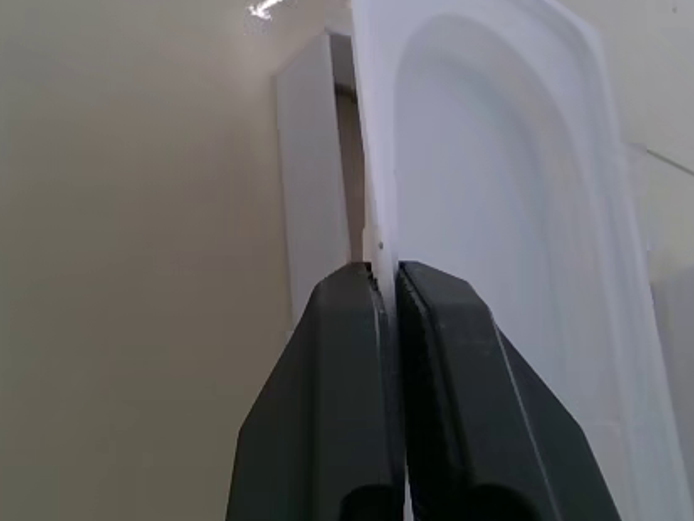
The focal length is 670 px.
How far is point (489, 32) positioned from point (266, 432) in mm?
125

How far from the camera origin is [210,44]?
143 millimetres

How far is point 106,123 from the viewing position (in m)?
0.122

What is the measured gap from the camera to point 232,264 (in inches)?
5.14

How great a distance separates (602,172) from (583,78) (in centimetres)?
2.8

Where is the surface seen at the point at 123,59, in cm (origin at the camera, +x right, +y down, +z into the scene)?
(-4.4, -4.0, 12.8)

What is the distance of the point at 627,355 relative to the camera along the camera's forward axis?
170mm

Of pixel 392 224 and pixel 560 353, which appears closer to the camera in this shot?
pixel 392 224

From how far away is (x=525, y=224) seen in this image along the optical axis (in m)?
0.159

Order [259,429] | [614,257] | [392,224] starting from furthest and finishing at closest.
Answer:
1. [614,257]
2. [392,224]
3. [259,429]

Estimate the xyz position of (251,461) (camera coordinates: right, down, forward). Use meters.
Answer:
(-0.009, 0.019, 0.064)

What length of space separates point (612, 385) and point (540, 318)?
0.027 m

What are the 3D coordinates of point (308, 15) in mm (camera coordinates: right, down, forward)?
(-10, -62, 166)

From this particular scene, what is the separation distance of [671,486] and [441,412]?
0.436ft

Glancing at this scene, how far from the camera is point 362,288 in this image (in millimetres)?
83

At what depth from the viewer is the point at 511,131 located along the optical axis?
0.532 feet

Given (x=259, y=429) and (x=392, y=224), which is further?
(x=392, y=224)

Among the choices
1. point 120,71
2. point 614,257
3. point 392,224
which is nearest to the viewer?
point 392,224

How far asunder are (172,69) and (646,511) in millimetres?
149

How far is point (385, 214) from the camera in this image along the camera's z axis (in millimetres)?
97

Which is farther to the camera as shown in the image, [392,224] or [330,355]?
[392,224]

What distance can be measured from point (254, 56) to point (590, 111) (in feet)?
0.313

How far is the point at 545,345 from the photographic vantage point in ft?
0.513
